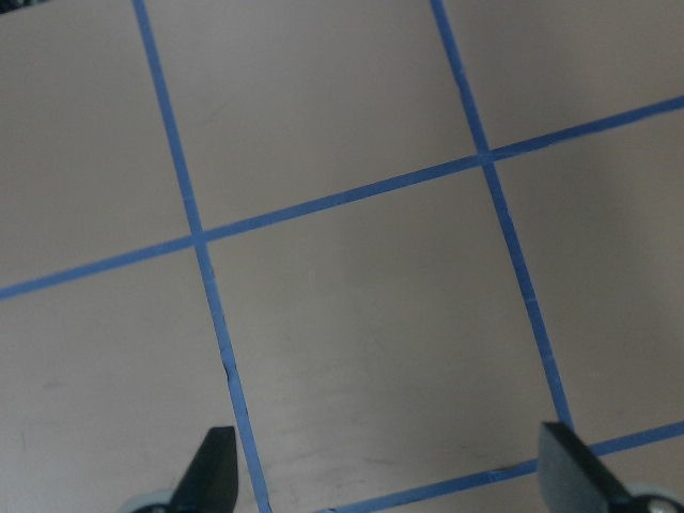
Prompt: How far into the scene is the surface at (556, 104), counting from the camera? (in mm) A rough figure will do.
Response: Approx. 392mm

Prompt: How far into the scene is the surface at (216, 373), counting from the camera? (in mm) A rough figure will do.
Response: Approx. 393mm

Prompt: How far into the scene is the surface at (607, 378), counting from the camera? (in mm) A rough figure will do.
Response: Approx. 375mm

